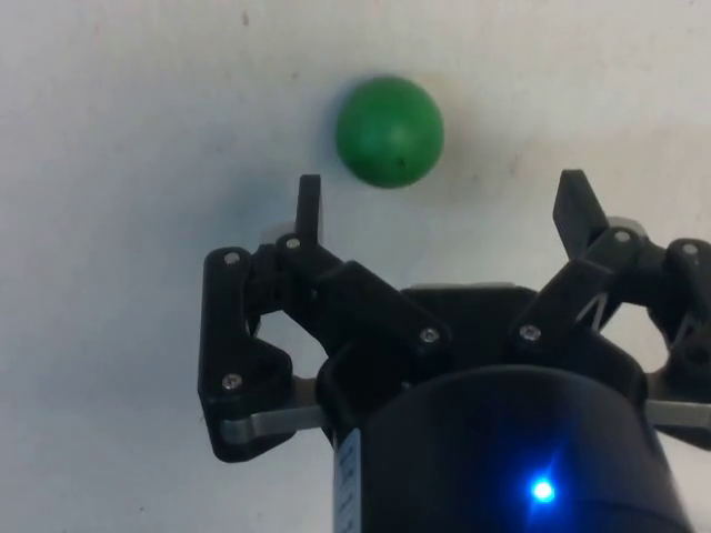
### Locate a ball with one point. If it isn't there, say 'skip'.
(390, 129)

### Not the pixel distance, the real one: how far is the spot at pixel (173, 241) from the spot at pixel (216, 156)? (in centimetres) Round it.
6

